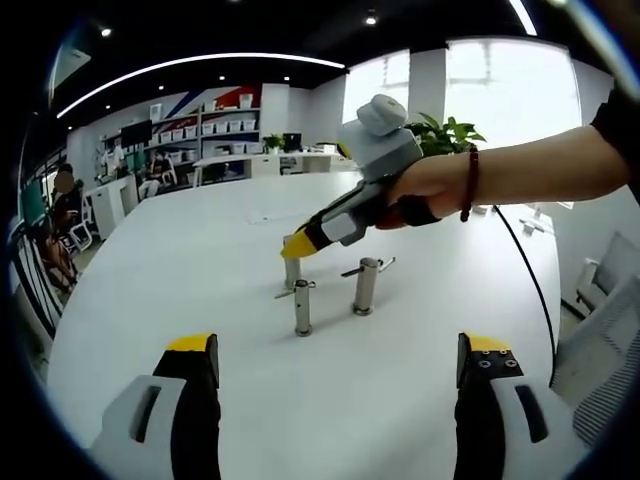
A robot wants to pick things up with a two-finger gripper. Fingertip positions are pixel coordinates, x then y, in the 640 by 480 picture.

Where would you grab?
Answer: [[273, 311], [336, 306]]

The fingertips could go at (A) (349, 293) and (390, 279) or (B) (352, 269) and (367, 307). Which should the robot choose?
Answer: B

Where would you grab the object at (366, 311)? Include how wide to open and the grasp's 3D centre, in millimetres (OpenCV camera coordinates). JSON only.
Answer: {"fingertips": [[348, 282], [374, 296]], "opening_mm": 34, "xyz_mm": [29, 48, 217]}

